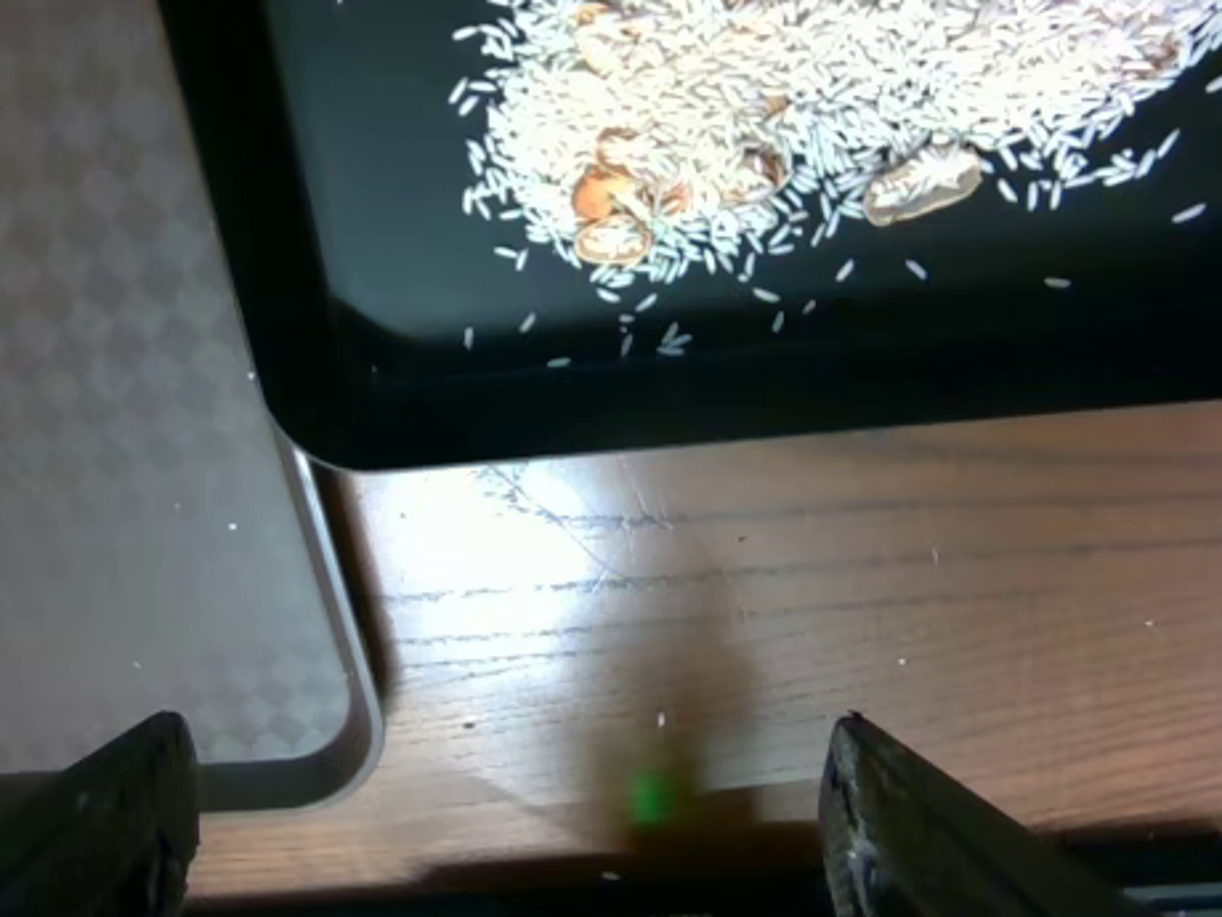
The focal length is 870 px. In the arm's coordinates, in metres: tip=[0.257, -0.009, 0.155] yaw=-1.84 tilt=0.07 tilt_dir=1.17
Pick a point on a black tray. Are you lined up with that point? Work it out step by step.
Black tray: at (1202, 314)
Where the gripper would land: (544, 359)
Offset right in the picture ≈ 0.171 m
Offset up in the picture ≈ 0.019 m
Picture right, in the arm's axes = (cos(yaw), sin(yaw)) = (cos(-1.84), sin(-1.84)) = (-0.266, -0.964)
Picture up, in the arm's axes = (-sin(yaw), cos(yaw)) = (0.964, -0.266)
Move = offset right × picture right + offset up × picture up = 0.171 × (-0.266, -0.964) + 0.019 × (0.964, -0.266) = (-0.027, -0.170) m
Goal = tip + move = (0.257, -0.009) + (-0.027, -0.170) = (0.230, -0.179) m
Length of the move = √((-0.027)² + (-0.170)²) = 0.172 m
Lined up (within 0.02 m)? 0.172 ≥ 0.02, so no
